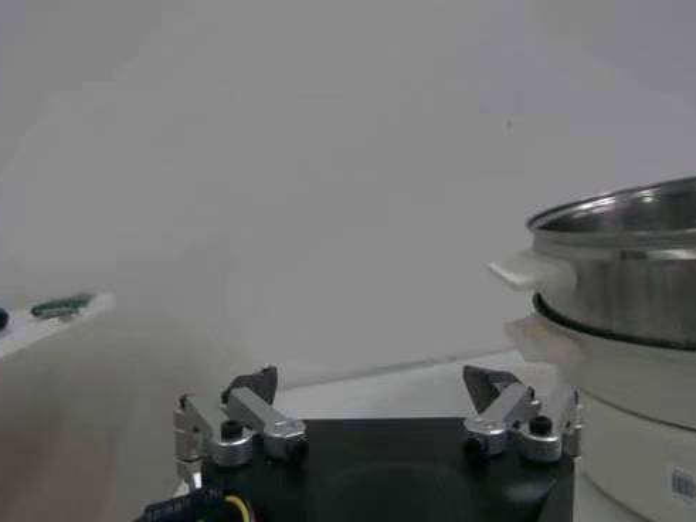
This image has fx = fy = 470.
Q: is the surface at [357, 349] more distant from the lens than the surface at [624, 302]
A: Yes
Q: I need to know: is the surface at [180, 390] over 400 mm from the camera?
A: Yes
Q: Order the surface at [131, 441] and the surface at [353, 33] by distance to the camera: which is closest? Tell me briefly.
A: It's the surface at [353, 33].
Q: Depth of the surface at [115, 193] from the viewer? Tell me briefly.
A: The camera is 666 mm from the surface at [115, 193].
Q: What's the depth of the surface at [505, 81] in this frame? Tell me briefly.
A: It's roughly 624 mm from the lens.
